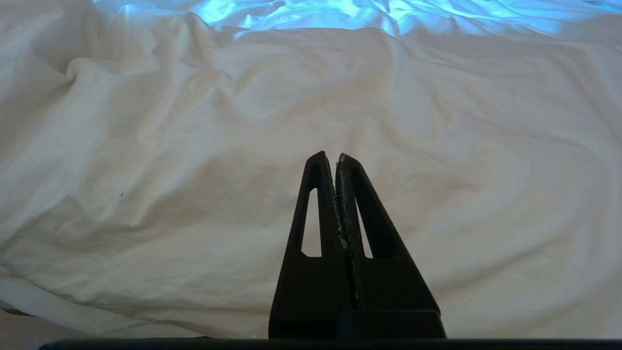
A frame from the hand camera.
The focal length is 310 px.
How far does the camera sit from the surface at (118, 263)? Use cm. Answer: 29.3 cm
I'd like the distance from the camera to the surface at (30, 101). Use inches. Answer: 12.6 in
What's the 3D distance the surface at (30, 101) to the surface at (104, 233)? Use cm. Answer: 16.6 cm
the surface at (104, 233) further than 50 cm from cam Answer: no
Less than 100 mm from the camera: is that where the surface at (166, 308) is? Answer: no
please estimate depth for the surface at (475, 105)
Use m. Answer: 0.340 m
